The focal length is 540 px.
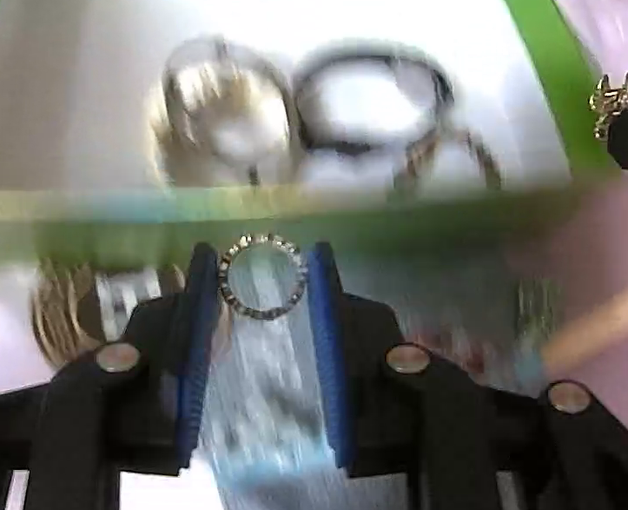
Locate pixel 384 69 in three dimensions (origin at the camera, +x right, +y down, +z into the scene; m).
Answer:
(0.039, -0.097, 0.268)

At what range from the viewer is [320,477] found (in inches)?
7.92

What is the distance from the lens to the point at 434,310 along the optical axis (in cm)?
23.7

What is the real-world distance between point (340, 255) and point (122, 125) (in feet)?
0.386

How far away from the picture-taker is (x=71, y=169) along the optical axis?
8.72 inches

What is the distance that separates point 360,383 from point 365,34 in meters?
0.236

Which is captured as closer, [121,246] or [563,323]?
[121,246]

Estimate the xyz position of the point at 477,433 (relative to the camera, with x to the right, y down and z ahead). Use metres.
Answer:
(0.024, 0.028, 0.075)

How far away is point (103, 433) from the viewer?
70mm

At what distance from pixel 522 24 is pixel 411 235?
137mm

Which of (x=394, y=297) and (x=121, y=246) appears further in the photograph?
(x=394, y=297)

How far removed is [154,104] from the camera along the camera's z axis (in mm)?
203

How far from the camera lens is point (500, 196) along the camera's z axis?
7.35 inches

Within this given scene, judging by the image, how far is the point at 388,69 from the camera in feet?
0.874

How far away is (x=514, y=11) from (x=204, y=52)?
17.0 cm

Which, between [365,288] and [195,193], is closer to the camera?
[195,193]

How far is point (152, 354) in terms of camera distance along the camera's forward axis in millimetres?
88
